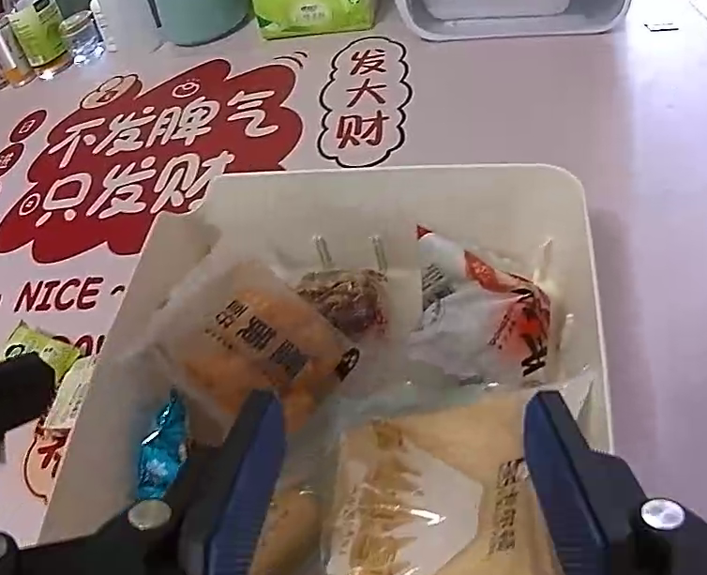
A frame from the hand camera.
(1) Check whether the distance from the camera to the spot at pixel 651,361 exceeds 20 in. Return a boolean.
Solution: false
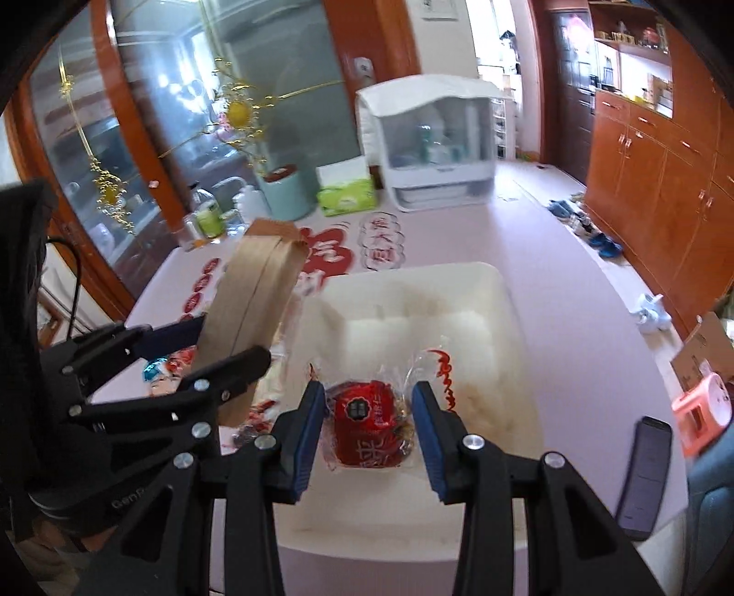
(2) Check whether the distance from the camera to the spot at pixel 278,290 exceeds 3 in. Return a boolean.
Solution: true
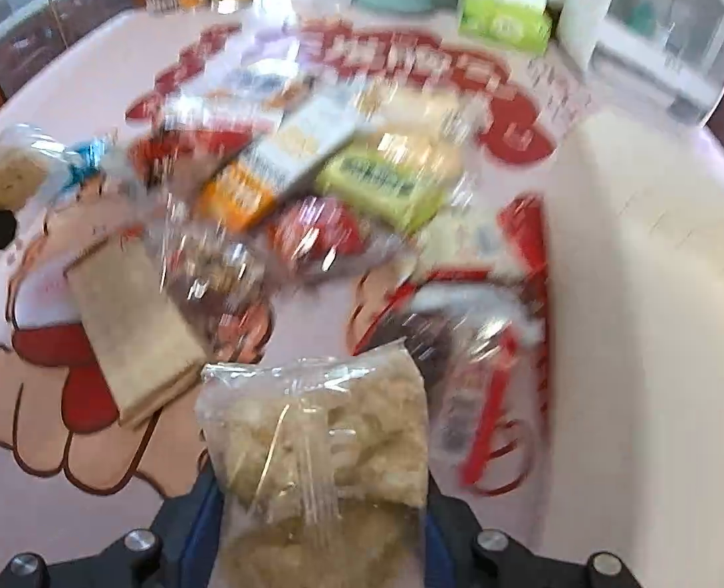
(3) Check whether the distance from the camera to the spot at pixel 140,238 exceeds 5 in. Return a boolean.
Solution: true
